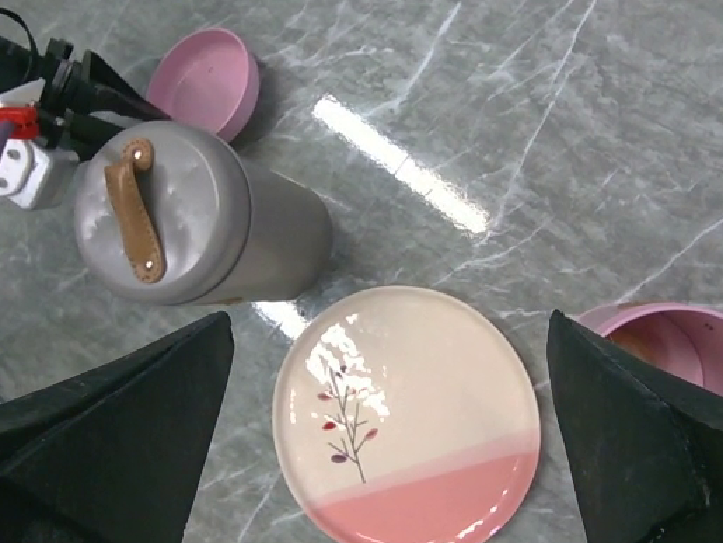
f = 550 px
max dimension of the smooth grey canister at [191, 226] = 17.9 centimetres
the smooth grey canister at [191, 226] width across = 10.0 centimetres
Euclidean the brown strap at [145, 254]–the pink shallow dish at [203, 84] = 24.6 centimetres
